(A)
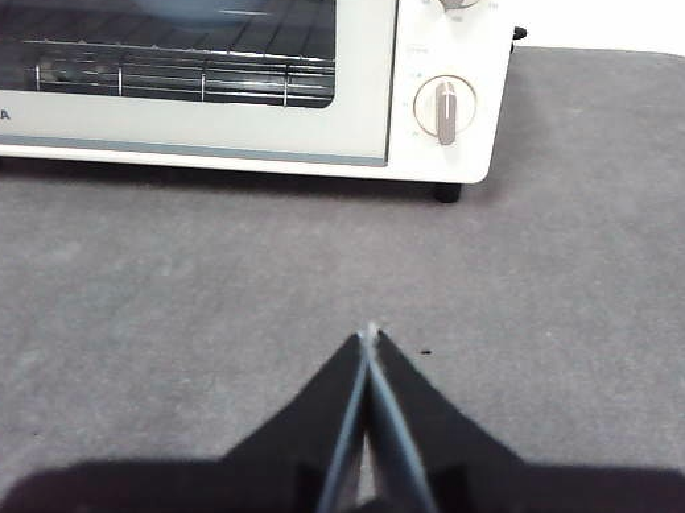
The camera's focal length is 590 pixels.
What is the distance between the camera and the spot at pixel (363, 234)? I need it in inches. 14.7 in
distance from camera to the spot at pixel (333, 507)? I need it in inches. 3.4 in
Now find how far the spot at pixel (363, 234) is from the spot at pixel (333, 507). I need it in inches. 11.5 in
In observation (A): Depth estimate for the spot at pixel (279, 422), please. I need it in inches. 3.6 in
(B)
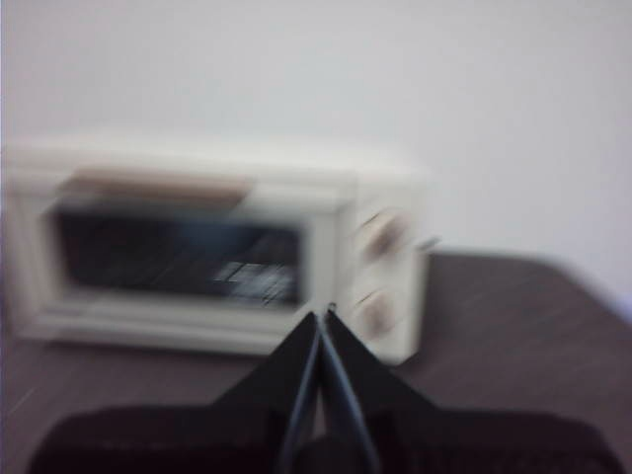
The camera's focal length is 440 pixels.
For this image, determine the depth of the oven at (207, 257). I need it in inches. 15.3 in
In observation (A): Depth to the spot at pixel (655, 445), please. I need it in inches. 9.9 in
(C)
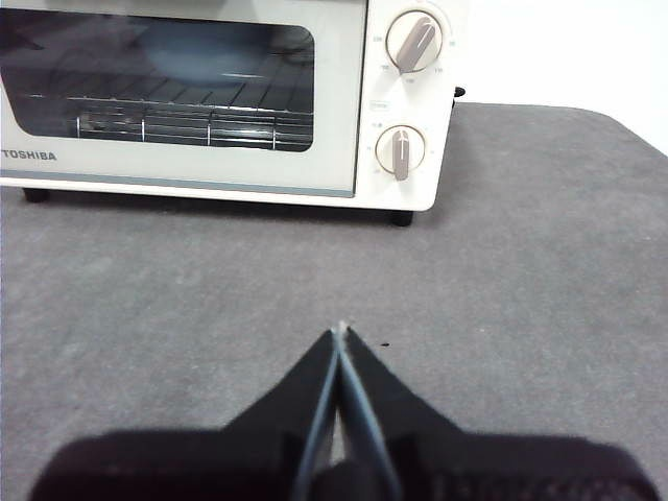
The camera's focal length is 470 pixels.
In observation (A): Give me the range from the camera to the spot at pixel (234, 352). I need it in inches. 11.3 in
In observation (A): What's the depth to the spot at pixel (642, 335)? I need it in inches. 12.1 in
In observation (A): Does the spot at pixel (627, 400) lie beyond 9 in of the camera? Yes
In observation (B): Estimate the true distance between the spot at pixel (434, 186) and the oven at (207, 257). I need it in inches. 19.2 in
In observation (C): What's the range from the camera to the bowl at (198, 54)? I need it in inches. 12.5 in
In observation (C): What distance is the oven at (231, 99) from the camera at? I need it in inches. 13.2 in
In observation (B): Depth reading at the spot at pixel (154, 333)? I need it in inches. 16.5 in
